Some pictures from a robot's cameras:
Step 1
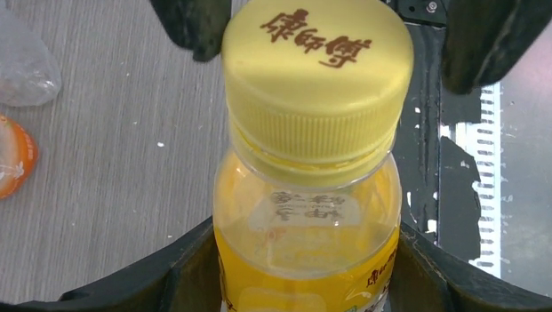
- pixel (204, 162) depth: 34.9 cm.
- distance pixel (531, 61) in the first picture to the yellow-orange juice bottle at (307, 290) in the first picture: 41.5 cm.
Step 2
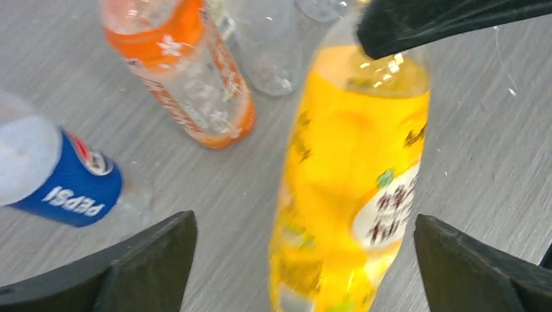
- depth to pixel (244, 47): 32.6 cm.
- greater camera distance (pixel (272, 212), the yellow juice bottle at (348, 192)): Pixel (272, 212).
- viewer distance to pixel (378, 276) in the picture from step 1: 10.9 cm.
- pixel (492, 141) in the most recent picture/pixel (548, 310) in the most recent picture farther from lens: Pixel (492, 141) in the most recent picture.
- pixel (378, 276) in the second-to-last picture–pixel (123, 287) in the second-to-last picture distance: 6.8 cm.
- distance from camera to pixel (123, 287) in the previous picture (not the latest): 7.9 cm.
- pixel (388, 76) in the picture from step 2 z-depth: 13.6 cm.
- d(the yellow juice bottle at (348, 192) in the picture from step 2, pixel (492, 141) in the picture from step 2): 25.7 cm.
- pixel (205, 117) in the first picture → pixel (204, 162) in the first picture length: 4.1 cm.
